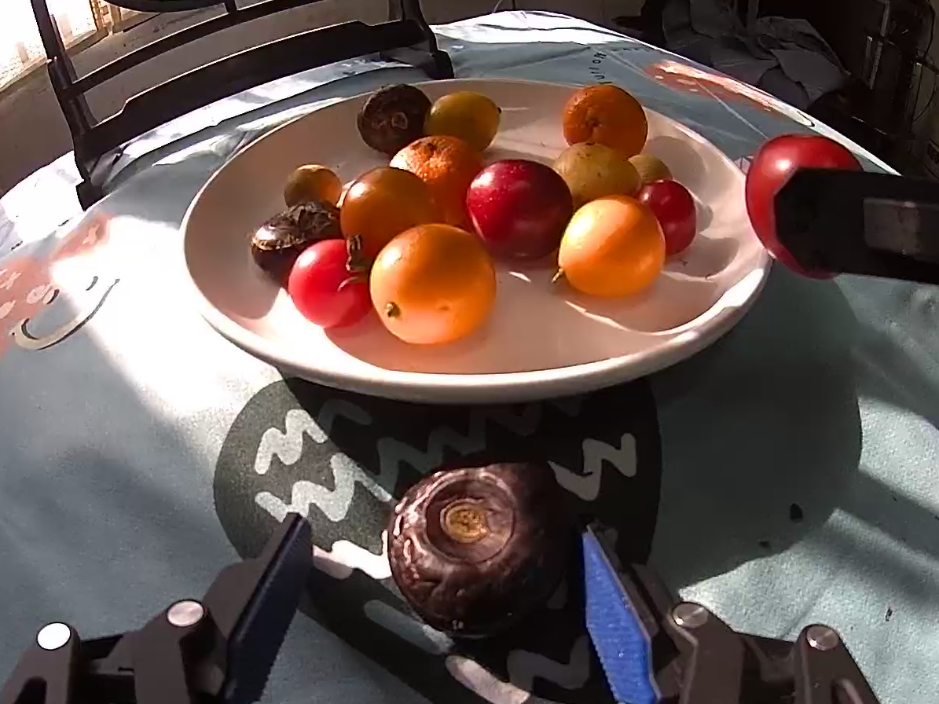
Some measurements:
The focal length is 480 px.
Width of the dark purple wrinkled fruit seen at [478, 540] please.
=> Approximately 1.7 inches.
Figure out whether the dark purple wrinkled fruit seen at [478, 540] or the white plate seen at [548, 341] is nearer the camera.
=> The dark purple wrinkled fruit is nearer the lens.
how far is it the dark purple wrinkled fruit seen at [478, 540] to the white plate seen at [548, 341]
=> I'd say 3.0 inches.
